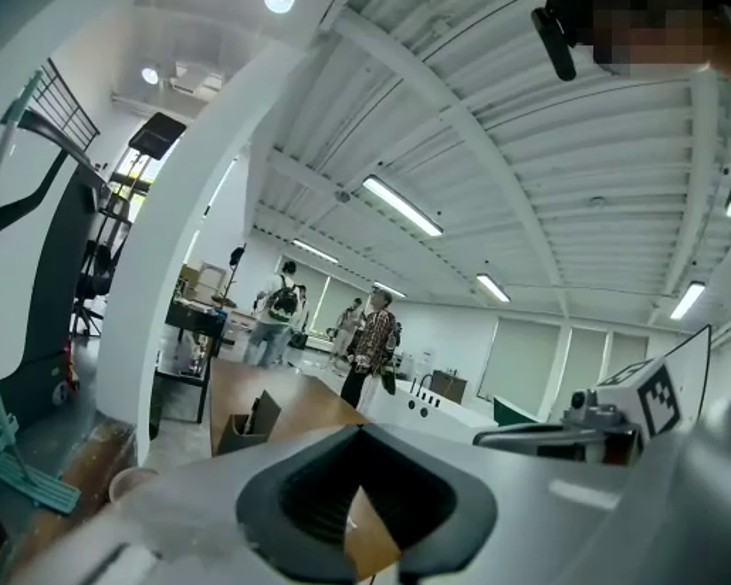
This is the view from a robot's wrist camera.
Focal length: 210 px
**Determine whether the spot at (230, 247) or the table at (295, 398) is closer to the camera.**
the table at (295, 398)

**Estimate the real-world distance between the spot at (535, 367) and the table at (295, 398).**
approximately 497 cm

**camera to the spot at (349, 261) distance pls**
approximately 515 cm

